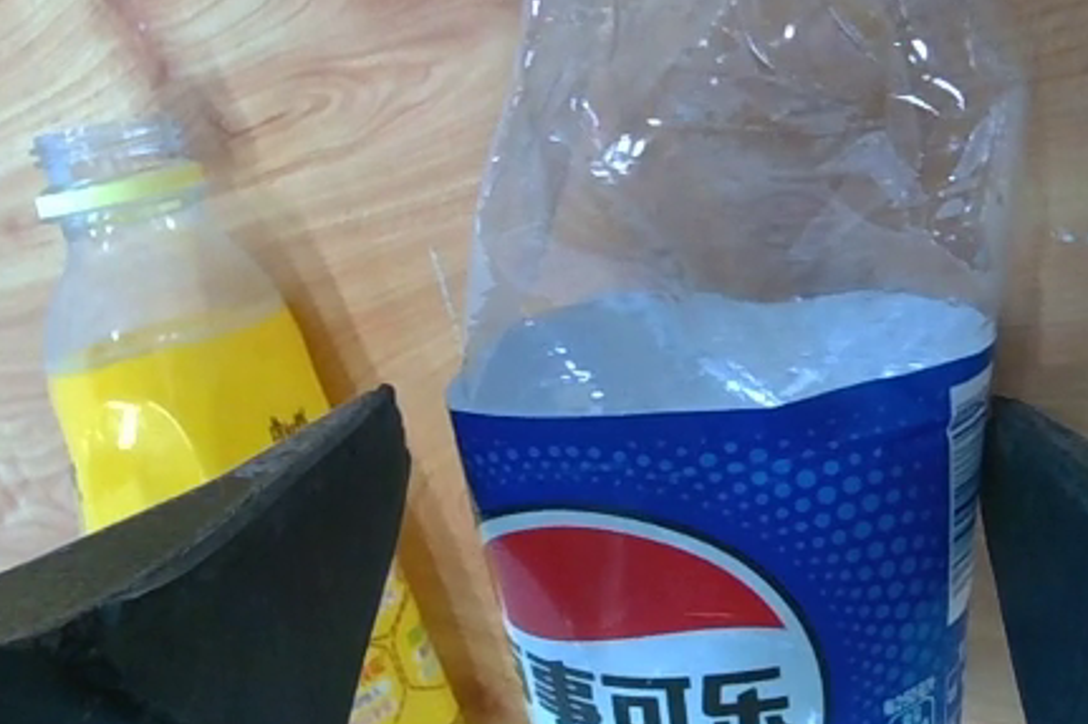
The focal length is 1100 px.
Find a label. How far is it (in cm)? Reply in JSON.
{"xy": [733, 548], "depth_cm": 12.2}
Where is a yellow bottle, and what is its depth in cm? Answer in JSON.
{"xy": [183, 382], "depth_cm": 20.5}
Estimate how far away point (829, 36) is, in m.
0.131
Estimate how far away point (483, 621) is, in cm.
24.2
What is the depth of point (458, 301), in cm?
20.4
